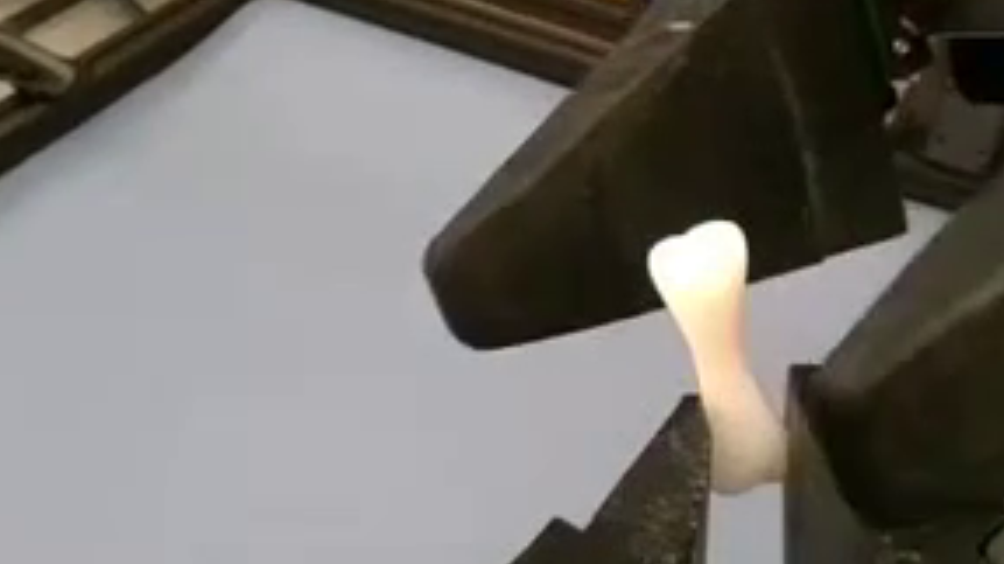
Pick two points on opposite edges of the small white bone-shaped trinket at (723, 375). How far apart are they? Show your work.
True span ≈ 2.4 cm
Opposite edges: (691, 228), (748, 489)
Span in the image = √((748 - 691)² + (489 - 228)²) = 267 px
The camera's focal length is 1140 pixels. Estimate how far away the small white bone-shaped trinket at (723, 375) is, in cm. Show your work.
Distance from the camera = focal length × true span / span in the image = 1140 × 2.4 / 267 = 10.2 cm
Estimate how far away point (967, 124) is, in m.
0.515
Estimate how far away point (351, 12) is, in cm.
60.6
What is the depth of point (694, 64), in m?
0.128
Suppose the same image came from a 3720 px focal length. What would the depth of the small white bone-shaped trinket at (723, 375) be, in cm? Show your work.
Distance from the camera = focal length × true span / span in the image = 3720 × 2.4 / 267 = 33.4 cm
